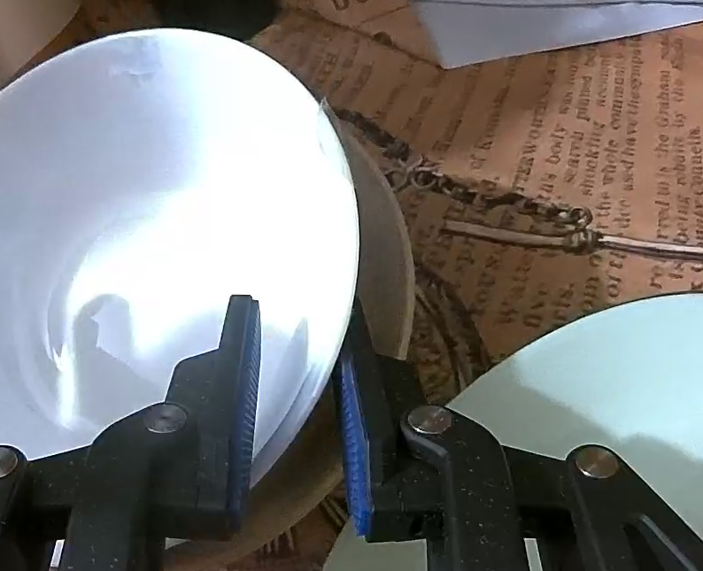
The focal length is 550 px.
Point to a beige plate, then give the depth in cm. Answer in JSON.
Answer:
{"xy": [382, 251], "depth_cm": 13.3}

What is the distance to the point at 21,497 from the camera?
0.064 meters

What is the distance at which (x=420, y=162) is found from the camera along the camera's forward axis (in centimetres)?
22.0

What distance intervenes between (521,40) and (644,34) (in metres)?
0.074

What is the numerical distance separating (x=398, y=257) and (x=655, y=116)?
16.9 centimetres

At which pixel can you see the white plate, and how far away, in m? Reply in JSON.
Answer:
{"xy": [126, 234], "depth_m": 0.171}

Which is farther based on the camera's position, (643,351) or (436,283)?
(436,283)

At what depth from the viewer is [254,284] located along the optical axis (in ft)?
0.515

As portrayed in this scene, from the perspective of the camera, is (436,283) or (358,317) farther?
(436,283)

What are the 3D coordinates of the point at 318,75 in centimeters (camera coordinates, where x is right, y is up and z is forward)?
(-1.6, 10.4, 25.8)

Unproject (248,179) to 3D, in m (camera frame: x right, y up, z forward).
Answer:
(-0.030, 0.031, 0.158)

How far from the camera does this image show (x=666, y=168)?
202 millimetres

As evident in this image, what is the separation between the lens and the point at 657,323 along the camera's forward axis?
131 millimetres

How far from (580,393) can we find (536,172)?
0.110 metres

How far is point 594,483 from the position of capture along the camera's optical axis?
0.072 meters

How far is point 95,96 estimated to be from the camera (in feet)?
0.500

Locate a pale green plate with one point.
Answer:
[701, 482]

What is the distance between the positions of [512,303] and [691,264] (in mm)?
73

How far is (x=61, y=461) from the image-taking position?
74mm

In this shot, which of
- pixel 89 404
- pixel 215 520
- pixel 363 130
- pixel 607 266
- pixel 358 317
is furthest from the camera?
pixel 363 130
